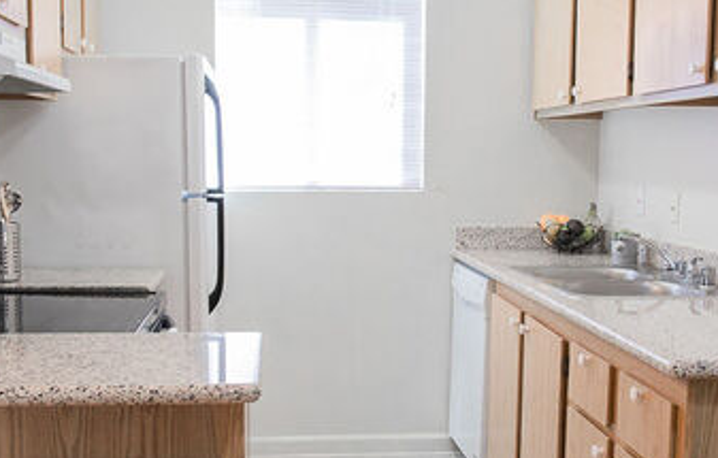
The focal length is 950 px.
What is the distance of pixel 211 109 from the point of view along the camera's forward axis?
363cm

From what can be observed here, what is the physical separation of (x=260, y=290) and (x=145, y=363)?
2372 mm

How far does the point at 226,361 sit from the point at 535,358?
1487 mm

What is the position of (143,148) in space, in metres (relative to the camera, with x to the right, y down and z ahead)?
(-0.72, -0.27, 3.21)

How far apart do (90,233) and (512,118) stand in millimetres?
1847

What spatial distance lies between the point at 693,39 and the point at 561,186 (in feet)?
5.33

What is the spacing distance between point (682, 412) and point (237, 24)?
271 cm

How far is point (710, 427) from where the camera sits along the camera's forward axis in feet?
6.14

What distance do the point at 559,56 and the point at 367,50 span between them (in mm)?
831

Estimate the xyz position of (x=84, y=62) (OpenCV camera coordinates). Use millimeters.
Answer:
(-904, -545, 3186)

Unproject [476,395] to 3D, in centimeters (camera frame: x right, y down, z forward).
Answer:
(46, 65, 373)

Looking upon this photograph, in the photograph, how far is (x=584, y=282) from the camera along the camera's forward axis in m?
3.32

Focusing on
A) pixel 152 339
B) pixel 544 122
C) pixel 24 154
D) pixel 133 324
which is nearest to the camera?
pixel 152 339

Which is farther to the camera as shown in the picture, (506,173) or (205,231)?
(506,173)

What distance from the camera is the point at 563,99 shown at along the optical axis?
3.63m

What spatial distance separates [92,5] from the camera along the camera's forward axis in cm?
369

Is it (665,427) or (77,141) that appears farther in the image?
(77,141)

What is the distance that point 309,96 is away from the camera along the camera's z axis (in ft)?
13.3

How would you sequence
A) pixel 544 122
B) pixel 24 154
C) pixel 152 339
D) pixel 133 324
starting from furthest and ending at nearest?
1. pixel 544 122
2. pixel 24 154
3. pixel 133 324
4. pixel 152 339

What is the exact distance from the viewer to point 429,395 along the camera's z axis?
13.7ft

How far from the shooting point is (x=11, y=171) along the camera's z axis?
319cm

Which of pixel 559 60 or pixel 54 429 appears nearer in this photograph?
pixel 54 429

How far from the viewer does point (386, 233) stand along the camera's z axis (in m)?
4.09
